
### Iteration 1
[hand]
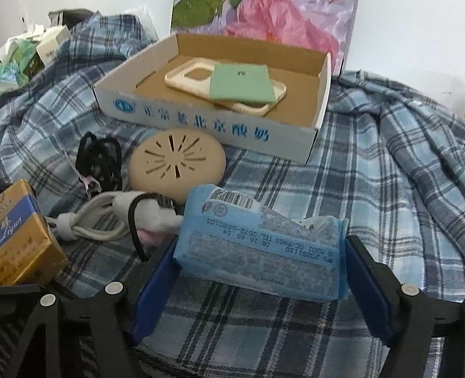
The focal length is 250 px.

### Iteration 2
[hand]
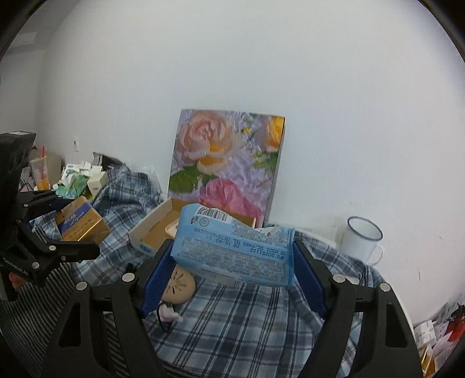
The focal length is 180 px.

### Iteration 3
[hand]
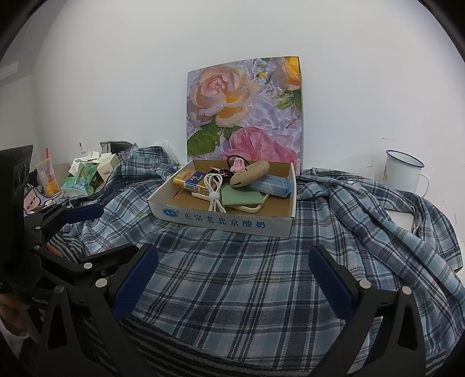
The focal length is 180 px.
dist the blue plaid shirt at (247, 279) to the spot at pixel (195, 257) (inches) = 3.0
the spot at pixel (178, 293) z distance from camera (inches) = 7.1
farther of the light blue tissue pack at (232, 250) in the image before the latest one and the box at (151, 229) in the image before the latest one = box
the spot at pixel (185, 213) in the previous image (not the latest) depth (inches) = 4.2
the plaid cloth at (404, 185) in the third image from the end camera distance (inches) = 7.0
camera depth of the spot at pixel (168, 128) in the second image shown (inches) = 20.5
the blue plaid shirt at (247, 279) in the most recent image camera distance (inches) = 7.7
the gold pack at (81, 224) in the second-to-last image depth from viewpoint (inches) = 5.0
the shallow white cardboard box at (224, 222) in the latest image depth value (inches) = 10.2
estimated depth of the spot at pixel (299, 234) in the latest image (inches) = 9.8
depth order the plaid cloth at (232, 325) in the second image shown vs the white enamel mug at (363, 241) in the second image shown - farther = white enamel mug
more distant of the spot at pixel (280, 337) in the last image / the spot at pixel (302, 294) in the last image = spot at pixel (302, 294) in the last image
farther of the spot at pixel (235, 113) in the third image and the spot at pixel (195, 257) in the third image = spot at pixel (235, 113) in the third image
